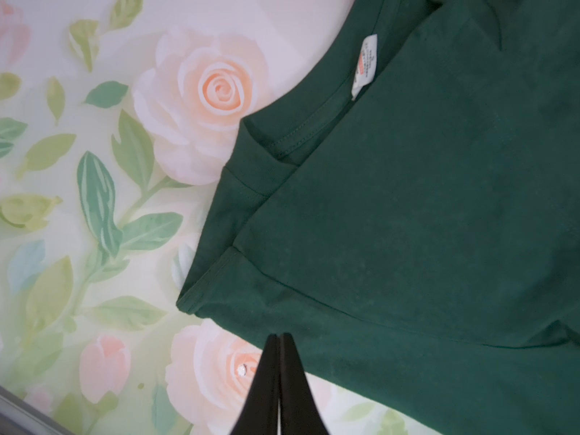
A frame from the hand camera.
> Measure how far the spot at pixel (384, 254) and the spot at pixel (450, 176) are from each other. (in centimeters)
6.4cm
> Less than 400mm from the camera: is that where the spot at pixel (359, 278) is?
Yes
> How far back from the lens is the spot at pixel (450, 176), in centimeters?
16.1cm
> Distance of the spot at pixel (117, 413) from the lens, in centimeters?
15.9cm
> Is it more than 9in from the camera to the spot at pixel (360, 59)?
No
